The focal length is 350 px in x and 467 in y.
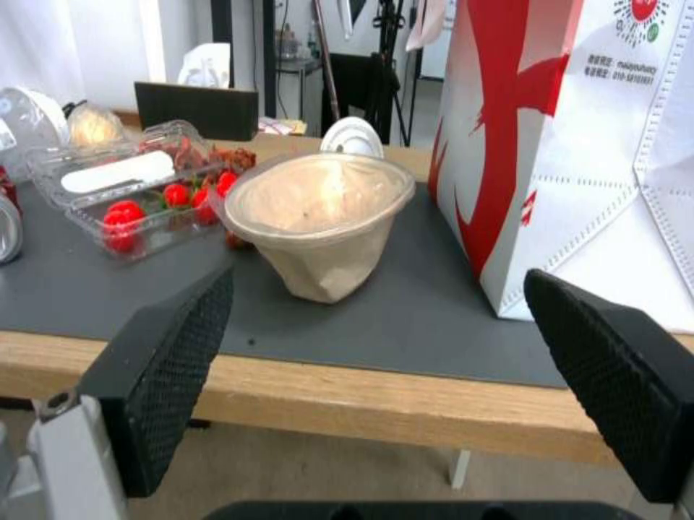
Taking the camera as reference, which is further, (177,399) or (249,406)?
(249,406)

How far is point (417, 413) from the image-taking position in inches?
8.79

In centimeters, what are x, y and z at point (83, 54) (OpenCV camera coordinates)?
(-58.1, -33.7, 76.5)

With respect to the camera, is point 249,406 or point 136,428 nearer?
point 136,428

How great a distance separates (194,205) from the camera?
0.40 m

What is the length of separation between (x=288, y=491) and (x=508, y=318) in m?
0.93

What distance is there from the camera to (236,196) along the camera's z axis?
0.30 m

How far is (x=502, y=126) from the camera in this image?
0.30 m

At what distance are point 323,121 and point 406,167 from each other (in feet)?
7.44

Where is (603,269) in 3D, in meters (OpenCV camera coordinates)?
(0.214, 0.006, 0.292)

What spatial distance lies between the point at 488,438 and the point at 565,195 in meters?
0.15

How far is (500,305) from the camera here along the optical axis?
11.82 inches

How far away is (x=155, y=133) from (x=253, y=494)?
837 mm

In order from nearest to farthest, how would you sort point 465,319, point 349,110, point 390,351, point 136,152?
1. point 390,351
2. point 465,319
3. point 136,152
4. point 349,110

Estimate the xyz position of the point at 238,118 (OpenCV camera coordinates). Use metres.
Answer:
(-0.231, -0.223, 0.742)

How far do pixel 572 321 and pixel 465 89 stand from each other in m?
0.31

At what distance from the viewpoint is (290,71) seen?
1.77m

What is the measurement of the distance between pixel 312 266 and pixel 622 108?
243 mm

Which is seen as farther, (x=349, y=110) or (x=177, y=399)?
(x=349, y=110)

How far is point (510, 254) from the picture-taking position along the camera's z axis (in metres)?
0.29

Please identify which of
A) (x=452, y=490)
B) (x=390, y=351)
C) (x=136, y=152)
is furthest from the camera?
(x=452, y=490)

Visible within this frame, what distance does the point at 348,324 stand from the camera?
286 mm

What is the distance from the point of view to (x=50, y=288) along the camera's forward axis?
300 mm
